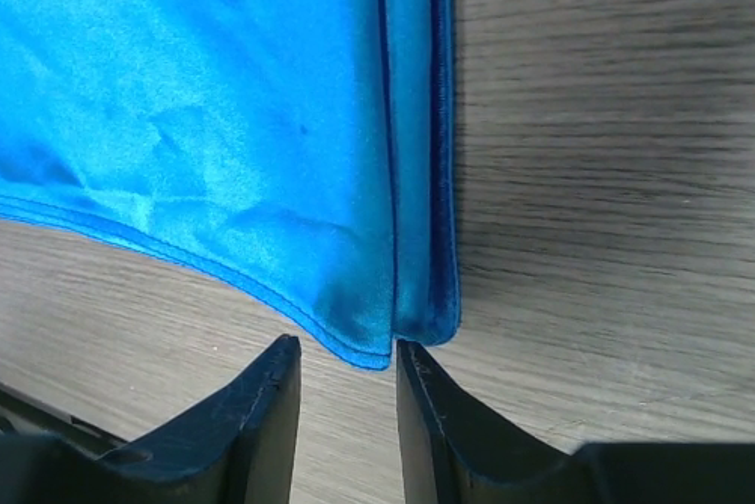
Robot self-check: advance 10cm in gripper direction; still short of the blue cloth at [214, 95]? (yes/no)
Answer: No.
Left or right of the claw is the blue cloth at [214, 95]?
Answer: Confirmed: left.
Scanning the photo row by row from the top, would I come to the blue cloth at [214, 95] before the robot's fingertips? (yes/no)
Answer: Yes.
